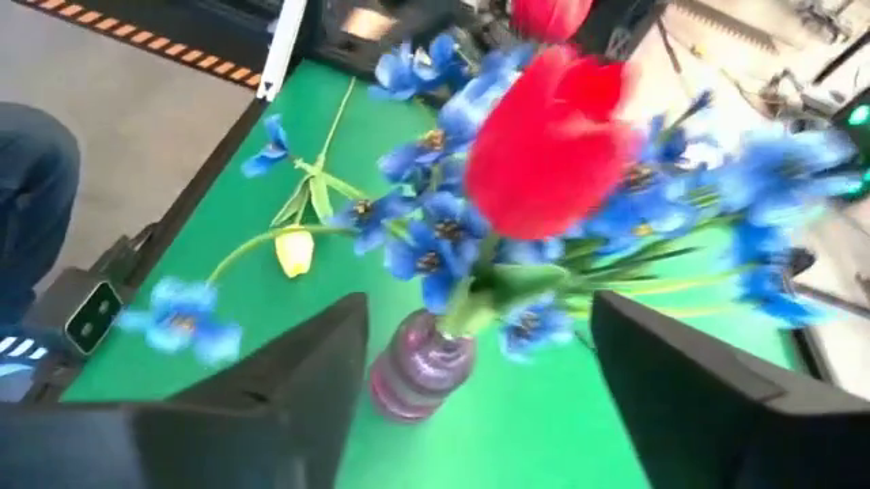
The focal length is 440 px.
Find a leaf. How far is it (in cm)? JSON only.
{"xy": [321, 204], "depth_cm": 43.9}
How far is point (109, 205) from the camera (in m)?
1.292
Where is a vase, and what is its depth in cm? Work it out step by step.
Location: (422, 368)
Edges: (386, 348), (450, 392)
Apparent size = sqrt((450 - 386)**2 + (392 - 348)**2) = 78 px
Real size ~ 5.4 cm
Distance = focal length * real size / apparent size = 440 * 5.4 / 78 = 30.5 cm
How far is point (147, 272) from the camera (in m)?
0.366
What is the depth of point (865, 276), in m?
2.514
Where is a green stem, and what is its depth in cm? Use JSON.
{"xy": [269, 235], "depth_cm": 41.9}
